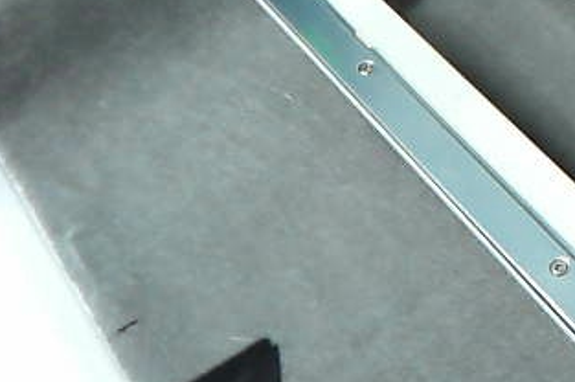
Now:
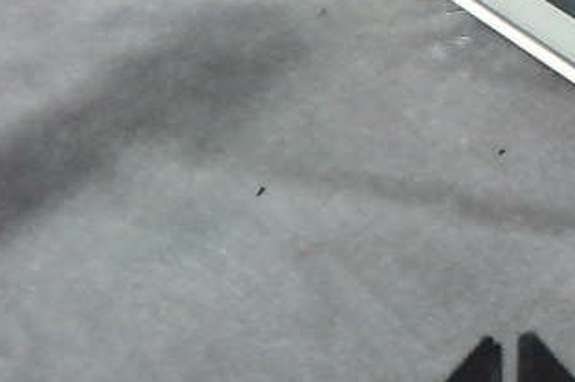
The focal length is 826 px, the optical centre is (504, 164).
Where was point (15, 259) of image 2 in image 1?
[83, 97]
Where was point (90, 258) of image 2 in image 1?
[157, 98]
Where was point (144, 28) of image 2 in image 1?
out of view
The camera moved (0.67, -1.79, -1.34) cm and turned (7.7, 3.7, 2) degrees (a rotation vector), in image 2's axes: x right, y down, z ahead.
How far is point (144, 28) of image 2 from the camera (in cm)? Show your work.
Same point in image 1: out of view, so can't triangulate
Depth by eye ≈ 49.8 cm
